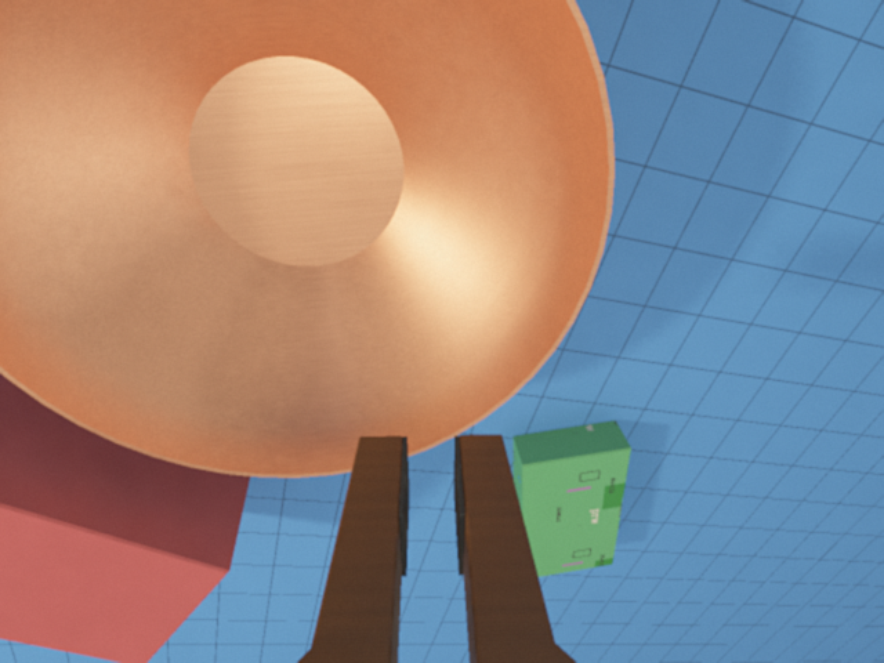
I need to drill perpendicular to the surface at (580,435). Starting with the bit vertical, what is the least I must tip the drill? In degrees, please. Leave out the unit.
90
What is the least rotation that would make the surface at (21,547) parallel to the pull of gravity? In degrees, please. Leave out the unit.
90
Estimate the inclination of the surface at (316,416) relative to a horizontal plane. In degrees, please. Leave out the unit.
52
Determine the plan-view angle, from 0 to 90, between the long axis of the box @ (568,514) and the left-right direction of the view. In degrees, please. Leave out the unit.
85
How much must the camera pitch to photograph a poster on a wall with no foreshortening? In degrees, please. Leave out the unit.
56
